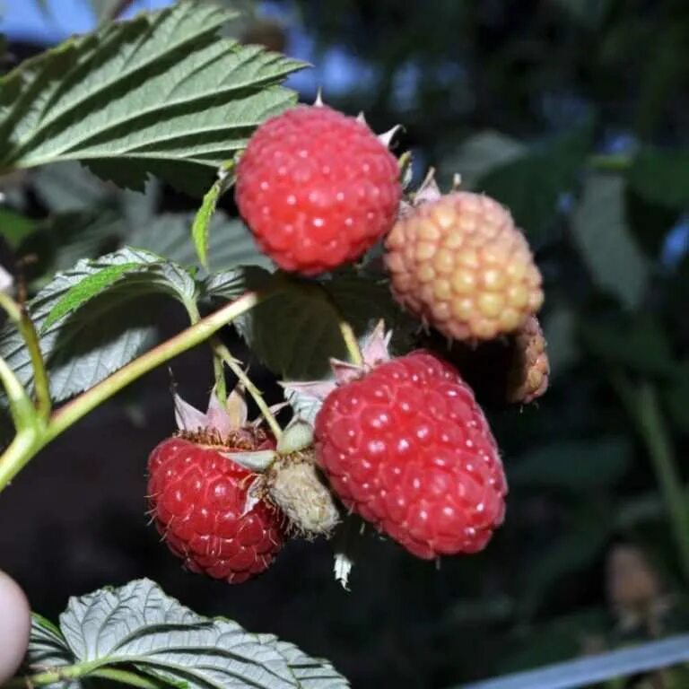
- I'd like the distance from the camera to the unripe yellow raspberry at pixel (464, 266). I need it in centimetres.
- Around 17.7 cm.
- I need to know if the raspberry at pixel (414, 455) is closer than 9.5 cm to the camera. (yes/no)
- No.
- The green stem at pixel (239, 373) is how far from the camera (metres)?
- It's roughly 0.202 m from the lens.
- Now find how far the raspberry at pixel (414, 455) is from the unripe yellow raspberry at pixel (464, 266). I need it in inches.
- The distance is about 0.9 in.
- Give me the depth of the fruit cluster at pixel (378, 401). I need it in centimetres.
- 18.6 cm or so.
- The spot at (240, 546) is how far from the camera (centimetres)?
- Estimated at 20.6 cm.
